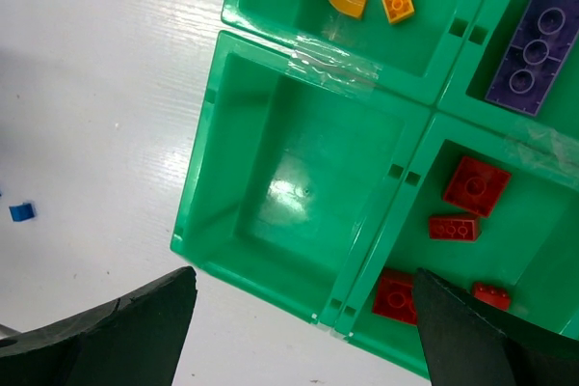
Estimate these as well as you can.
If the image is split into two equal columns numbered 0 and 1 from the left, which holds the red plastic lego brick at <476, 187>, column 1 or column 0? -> column 1
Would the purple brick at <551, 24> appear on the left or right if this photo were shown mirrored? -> left
